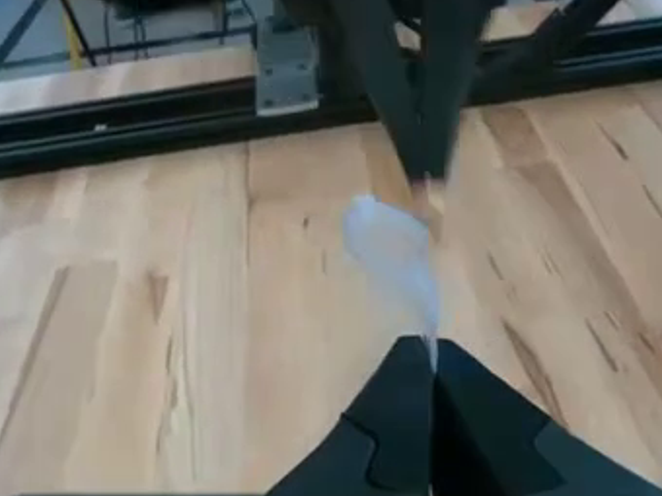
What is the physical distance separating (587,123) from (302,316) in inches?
10.81

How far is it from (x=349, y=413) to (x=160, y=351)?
312mm

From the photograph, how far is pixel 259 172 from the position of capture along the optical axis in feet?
1.608

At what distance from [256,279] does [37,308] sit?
0.141 metres

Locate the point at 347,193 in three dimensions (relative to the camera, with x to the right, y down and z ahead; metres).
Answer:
(0.013, -0.039, 0.454)

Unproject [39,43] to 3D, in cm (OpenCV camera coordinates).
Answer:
(-122.4, -86.2, 275.3)

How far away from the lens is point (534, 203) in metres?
0.418

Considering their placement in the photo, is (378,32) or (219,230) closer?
(378,32)

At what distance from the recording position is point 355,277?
391 millimetres

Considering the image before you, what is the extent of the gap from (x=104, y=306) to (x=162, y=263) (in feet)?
0.151

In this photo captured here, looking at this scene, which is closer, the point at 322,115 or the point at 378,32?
the point at 378,32

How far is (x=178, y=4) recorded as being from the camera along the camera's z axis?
0.205 m

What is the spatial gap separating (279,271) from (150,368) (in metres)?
0.097

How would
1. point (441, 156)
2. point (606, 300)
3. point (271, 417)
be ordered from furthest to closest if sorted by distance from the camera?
point (606, 300)
point (271, 417)
point (441, 156)

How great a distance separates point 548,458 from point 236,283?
34.9 cm

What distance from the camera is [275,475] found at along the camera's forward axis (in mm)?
300

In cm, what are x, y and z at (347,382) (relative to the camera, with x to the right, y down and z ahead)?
(0.9, 7.1, 33.4)

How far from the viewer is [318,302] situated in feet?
1.245

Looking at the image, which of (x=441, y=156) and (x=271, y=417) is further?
(x=271, y=417)

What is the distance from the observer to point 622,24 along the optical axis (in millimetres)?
547

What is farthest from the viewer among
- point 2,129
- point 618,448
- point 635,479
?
point 2,129

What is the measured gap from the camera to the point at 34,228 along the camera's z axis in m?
0.477

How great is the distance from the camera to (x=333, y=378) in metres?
0.337
